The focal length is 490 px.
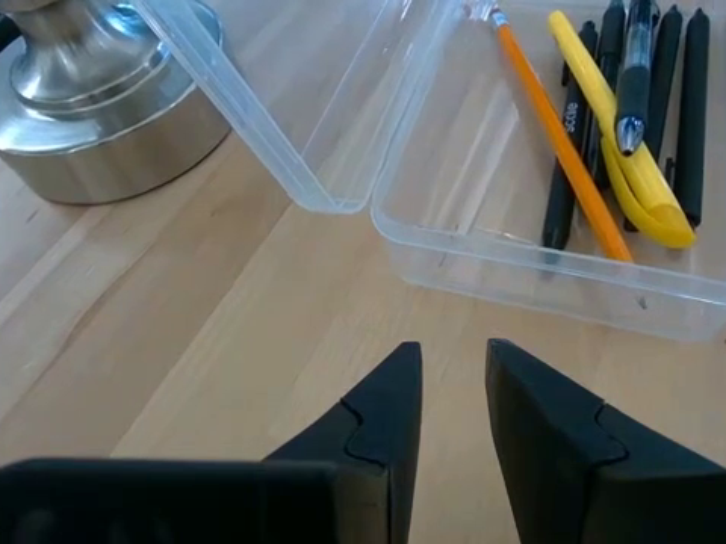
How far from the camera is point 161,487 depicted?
3.7 cm

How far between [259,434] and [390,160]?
0.389ft

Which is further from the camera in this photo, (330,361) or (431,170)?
(431,170)

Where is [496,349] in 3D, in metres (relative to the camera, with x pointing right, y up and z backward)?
(0.027, -0.016, -0.098)

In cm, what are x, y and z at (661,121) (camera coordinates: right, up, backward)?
(12.3, 6.2, -19.3)

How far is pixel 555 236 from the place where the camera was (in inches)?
7.07

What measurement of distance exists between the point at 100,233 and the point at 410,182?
0.459 feet

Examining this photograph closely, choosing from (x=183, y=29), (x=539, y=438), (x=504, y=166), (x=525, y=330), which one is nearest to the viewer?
(x=539, y=438)

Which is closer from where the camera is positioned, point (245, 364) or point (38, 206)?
point (245, 364)

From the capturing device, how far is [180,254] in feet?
0.693

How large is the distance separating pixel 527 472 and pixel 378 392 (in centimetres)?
2.7

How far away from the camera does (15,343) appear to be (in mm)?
200

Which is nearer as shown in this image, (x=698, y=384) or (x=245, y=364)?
(x=698, y=384)

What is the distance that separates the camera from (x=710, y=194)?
18.1cm

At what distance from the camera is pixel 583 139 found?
198 millimetres

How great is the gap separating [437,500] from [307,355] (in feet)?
0.215

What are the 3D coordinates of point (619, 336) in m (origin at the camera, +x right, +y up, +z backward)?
(0.087, -0.022, -0.161)

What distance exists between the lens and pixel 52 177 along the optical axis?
22.6 centimetres

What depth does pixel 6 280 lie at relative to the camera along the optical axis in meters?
0.219

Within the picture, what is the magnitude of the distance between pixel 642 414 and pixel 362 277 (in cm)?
10.6

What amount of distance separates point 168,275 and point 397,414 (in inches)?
6.34

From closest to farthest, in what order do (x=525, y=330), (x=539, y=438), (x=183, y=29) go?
1. (x=539, y=438)
2. (x=183, y=29)
3. (x=525, y=330)

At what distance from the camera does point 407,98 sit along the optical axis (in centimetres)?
23.2
